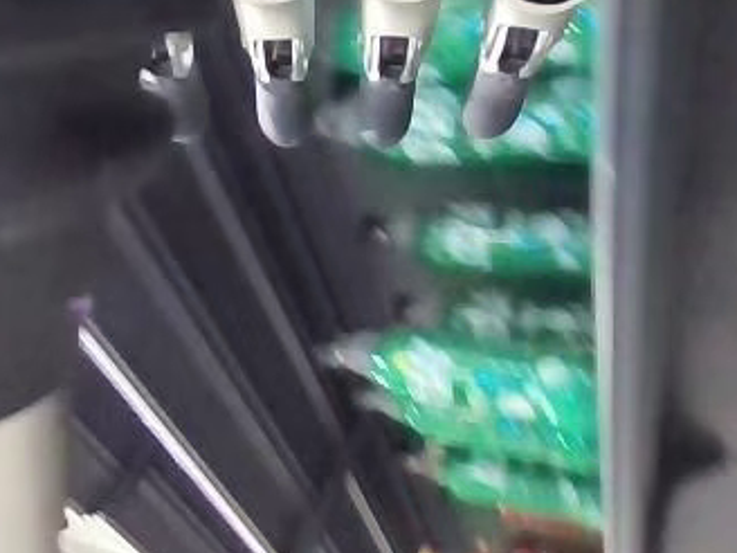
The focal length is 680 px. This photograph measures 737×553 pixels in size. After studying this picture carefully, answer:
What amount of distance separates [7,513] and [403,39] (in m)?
0.141

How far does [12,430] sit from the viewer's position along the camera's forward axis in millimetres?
79

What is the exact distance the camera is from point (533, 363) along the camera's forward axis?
47.0 cm

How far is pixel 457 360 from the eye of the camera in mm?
493

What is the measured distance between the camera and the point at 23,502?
0.286 feet

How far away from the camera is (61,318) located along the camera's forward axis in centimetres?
7.7

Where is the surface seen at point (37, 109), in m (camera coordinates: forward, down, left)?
(0.058, -0.015, 0.030)

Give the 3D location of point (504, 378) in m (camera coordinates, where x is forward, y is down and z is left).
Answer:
(0.488, 0.071, -0.094)

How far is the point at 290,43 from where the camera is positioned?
0.156m

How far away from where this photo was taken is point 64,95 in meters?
0.059

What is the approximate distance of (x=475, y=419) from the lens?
0.540 metres

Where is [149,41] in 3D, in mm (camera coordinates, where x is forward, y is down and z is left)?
(64, -23, 21)

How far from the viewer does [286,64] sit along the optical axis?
0.171m
